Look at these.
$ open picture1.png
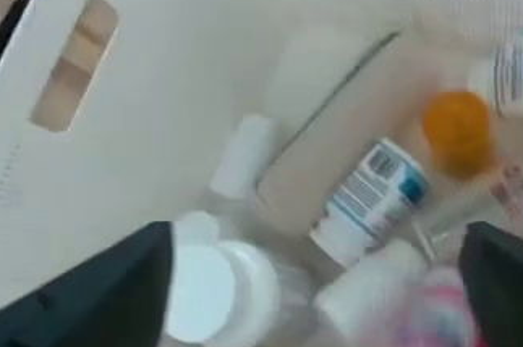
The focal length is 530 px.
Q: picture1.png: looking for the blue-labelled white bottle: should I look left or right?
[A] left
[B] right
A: B
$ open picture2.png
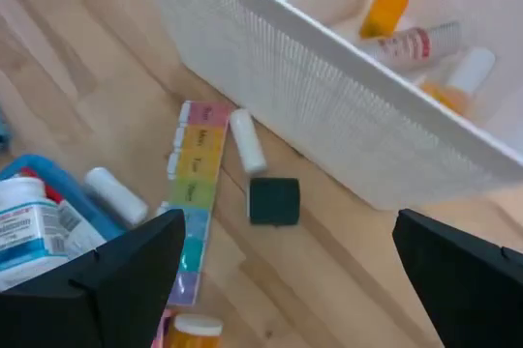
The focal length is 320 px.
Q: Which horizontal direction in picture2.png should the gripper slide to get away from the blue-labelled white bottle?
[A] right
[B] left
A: A
